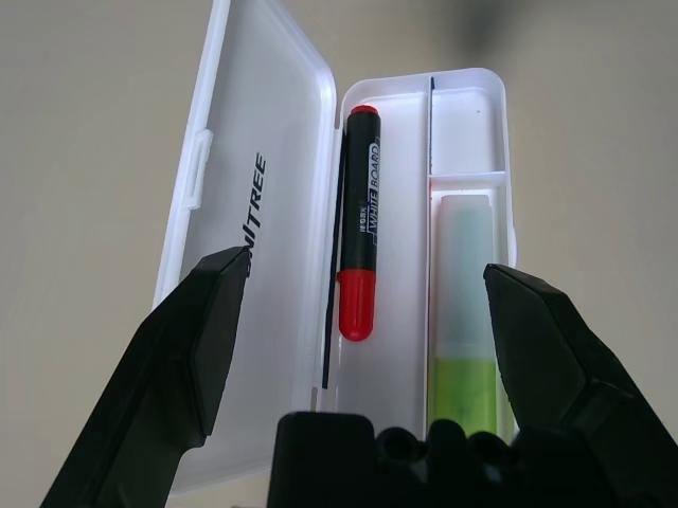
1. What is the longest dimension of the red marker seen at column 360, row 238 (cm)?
12.6cm
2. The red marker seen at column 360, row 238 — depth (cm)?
20.4cm
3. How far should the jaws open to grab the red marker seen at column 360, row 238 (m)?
0.017m
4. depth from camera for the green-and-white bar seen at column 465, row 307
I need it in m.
0.188m
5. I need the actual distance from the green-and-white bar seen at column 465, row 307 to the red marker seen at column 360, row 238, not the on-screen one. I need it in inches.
2.3in
